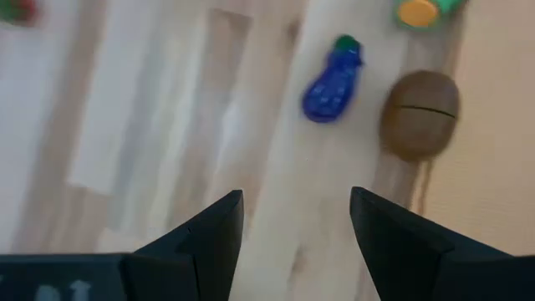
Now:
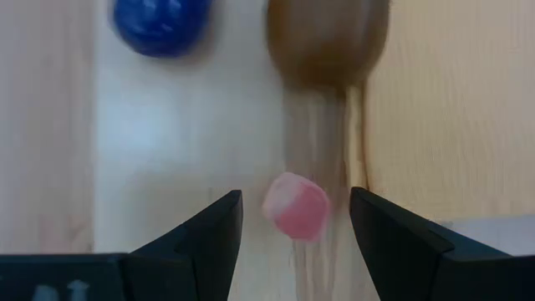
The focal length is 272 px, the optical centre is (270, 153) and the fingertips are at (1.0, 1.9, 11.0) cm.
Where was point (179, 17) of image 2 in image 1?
[336, 106]
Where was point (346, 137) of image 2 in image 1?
[413, 188]
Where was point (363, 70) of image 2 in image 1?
[432, 155]
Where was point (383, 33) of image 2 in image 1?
[448, 138]
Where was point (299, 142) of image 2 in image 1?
[382, 185]
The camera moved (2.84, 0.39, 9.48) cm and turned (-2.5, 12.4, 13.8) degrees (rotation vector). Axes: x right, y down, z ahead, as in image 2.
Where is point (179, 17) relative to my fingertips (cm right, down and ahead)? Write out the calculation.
Match in image 1: (336, 106)
Lens distortion: small
Without the rotation = (336, 106) rotated by (2.5, -12.4, -13.8) degrees = (263, 88)
Parallax in x = 263 - 179 = 84 px
Pixels from centre = 263 - 270 = -7 px
Depth = (focal length * move right - pixels from centre * move ahead) / parallax = (272 * 2.84 - (-7) * 9.48) / 84 = (772.48 - (-66.36)) / 84 = 838.84 / 84 = 10.0 cm
Right of the camera = (x - centre x) * depth / focal length = (179 - 270) * 10.0 / 272 = -3.3 cm
Down from the camera = (y - centre y) * depth / focal length = (17 - 153) * 10.0 / 272 = -5.0 cm
Offset = (right, down, depth) - fingertips = (-3.3, -5.0, 10.0) - (1.0, 1.9, 11.0) = (-4.3, -6.9, -1.0) cm
Between the fingers? no
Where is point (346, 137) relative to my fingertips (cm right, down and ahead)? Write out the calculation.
Match in image 1: (413, 188)
Lens distortion: small
Without the rotation = (413, 188) rotated by (2.5, -12.4, -13.8) degrees = (347, 148)
Parallax in y = 148 - 137 = 11 px
Pixels from centre = 148 - 153 = -5 px
Depth = (focal length * move down - pixels from centre * move ahead) / parallax = (272 * 0.39 - (-5) * 9.48) / 11 = (106.08 - (-47.4)) / 11 = 153.48 / 11 = 14.0 cm
Right of the camera = (x - centre x) * depth / focal length = (346 - 270) * 14.0 / 272 = 3.9 cm
Down from the camera = (y - centre y) * depth / focal length = (137 - 153) * 14.0 / 272 = -0.8 cm
Offset = (right, down, depth) - fingertips = (3.9, -0.8, 14.0) - (1.0, 1.9, 11.0) = (2.9, -2.7, 3.0) cm
Between the fingers? no
